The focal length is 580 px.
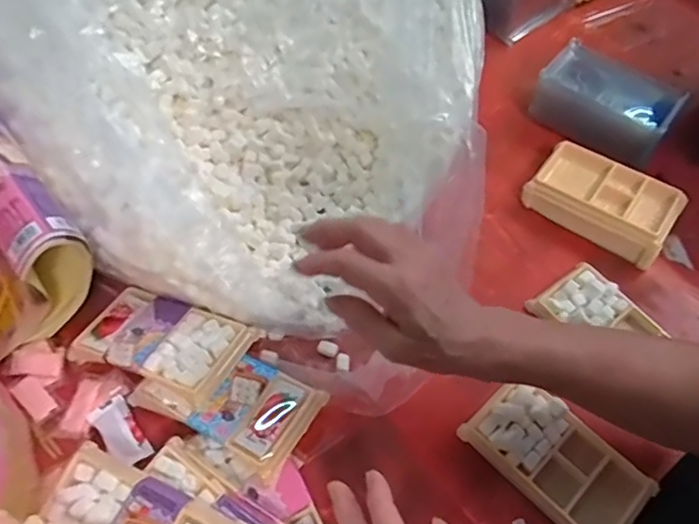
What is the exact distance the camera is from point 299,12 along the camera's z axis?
0.57m

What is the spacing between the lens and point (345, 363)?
48.8 cm

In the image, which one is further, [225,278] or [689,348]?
[225,278]

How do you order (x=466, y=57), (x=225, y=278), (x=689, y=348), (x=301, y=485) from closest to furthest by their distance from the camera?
(x=689, y=348), (x=301, y=485), (x=225, y=278), (x=466, y=57)

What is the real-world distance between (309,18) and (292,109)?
87mm

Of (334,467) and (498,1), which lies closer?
(334,467)

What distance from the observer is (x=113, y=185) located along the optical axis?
49.8 cm

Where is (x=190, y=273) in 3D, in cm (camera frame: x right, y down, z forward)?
(-12.4, 1.0, 47.6)

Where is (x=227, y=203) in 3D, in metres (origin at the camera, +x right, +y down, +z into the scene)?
(-0.107, -0.052, 0.538)

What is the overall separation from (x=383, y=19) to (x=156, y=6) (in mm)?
204

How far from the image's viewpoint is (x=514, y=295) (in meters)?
0.53

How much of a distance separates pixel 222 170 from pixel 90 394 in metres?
0.23

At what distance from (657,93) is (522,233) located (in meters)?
0.22

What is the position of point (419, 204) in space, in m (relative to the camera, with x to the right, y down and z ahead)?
(0.065, -0.052, 0.528)

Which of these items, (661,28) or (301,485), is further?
(661,28)

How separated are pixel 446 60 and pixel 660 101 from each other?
0.823 feet

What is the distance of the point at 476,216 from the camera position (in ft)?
1.70

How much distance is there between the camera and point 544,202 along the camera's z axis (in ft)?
1.86

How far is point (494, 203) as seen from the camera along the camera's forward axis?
591 mm

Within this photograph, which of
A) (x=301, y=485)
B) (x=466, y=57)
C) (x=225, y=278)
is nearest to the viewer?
(x=301, y=485)

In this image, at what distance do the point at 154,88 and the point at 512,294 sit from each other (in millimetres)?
373

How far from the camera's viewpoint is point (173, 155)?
0.52 metres

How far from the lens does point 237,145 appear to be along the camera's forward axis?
1.874ft
